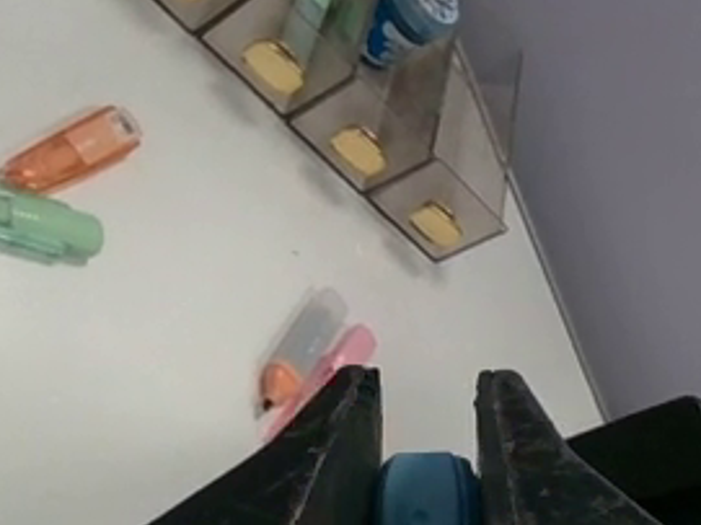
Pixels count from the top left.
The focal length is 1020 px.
Relative to the camera, the spot at pixel (642,435) sits at a depth of 222 millimeters.
The z-distance from the camera to the spot at pixel (153,334) is 526 millimeters.
The spot at pixel (632,177) sits 866 millimeters from the camera.
Seen from the camera, the spot at pixel (689,177) lies at a depth of 834 millimeters.
In this photo, of the spot at pixel (371,221) and the spot at pixel (53,140), the one closer to the camera is the spot at pixel (53,140).
